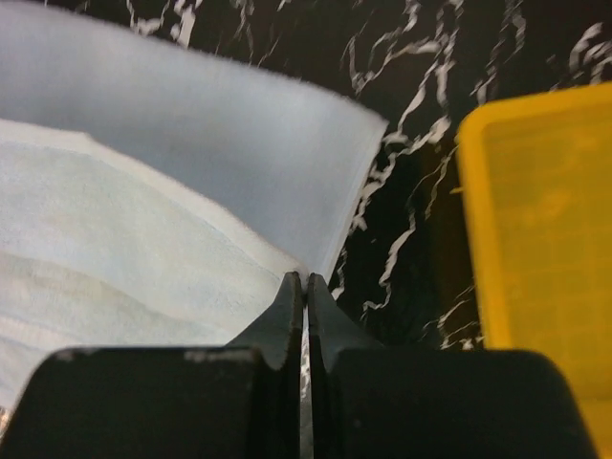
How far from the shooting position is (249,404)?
35mm

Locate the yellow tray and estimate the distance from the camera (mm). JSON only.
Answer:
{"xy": [546, 239], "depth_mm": 292}

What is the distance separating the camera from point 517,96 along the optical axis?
288 mm

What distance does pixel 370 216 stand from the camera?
0.987 ft

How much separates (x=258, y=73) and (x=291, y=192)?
3.90 inches

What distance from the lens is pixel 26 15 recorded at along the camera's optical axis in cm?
30.8

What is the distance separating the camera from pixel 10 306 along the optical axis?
32.3 cm

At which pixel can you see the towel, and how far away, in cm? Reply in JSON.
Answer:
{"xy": [143, 258], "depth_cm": 27.2}

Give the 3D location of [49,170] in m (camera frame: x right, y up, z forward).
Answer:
(-0.188, 0.045, 0.267)

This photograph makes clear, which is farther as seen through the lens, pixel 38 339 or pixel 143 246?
pixel 38 339

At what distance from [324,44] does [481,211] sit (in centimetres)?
17.7

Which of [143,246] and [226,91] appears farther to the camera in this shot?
[226,91]

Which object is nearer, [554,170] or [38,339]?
[554,170]

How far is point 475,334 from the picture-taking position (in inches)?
11.85

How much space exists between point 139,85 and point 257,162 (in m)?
0.117

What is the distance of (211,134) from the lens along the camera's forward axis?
30.4 centimetres

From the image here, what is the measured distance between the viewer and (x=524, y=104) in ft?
0.752

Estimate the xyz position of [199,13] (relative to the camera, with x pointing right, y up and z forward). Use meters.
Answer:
(-0.089, 0.178, 0.300)

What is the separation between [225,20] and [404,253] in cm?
23.6
